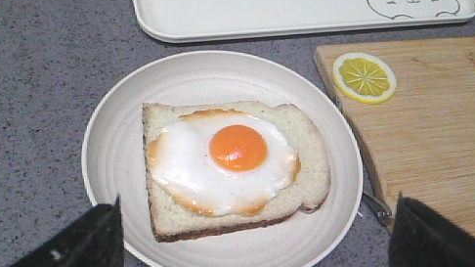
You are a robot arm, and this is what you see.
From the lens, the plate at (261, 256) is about 32.0 cm away.
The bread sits 31.1 cm from the camera.
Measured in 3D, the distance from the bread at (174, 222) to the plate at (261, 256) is 6.2 cm.
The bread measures 13.2 cm across.
